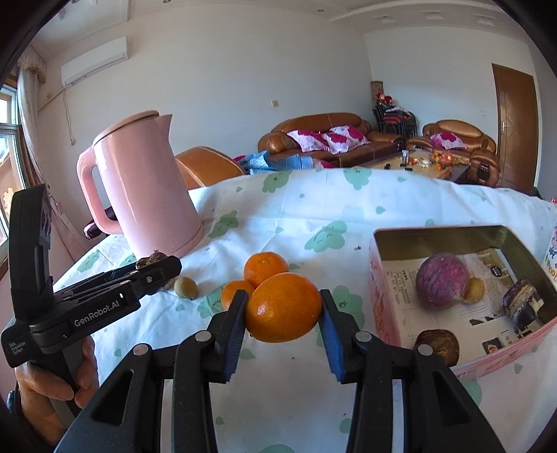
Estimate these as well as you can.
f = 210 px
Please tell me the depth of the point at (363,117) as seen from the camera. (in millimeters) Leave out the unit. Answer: 3359
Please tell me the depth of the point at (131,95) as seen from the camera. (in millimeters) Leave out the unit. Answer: 1464
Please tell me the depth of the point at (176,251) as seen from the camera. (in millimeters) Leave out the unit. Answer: 304
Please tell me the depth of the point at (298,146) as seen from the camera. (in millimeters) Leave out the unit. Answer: 2274
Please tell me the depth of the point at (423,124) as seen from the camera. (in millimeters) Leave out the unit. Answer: 2920
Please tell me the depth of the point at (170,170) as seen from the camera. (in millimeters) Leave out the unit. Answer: 280
